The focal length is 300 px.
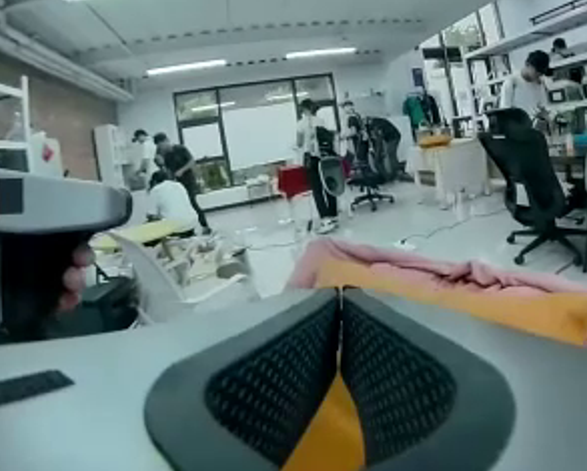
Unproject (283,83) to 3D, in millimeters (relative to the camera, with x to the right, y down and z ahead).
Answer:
(-224, -2443, 4536)

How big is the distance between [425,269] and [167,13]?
12.834ft

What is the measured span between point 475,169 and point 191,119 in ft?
14.472

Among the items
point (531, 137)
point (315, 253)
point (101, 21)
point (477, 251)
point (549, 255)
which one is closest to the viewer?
point (315, 253)

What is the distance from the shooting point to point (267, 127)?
15.587 feet

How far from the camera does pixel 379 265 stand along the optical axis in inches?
21.50

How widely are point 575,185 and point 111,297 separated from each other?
2.511 meters

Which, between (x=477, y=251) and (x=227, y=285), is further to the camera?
(x=477, y=251)

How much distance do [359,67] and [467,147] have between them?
2.486 m

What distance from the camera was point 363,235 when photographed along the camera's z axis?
10.682ft

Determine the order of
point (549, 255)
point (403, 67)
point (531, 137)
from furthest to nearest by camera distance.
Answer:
point (403, 67), point (549, 255), point (531, 137)

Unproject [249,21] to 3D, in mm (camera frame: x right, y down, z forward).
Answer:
(-706, -2823, 3432)

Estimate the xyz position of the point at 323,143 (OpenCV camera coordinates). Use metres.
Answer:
(0.309, -0.969, 3.126)

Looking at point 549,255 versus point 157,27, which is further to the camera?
point 157,27

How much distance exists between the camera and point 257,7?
305.4 cm

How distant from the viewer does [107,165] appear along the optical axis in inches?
175.55

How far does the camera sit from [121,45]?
136.61 inches

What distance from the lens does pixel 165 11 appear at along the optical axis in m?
2.797

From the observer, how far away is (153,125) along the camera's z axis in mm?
4777

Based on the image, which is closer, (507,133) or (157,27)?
(507,133)

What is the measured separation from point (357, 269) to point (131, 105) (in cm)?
553.4

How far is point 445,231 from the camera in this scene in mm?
2758

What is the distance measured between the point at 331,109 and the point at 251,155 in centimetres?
155.0
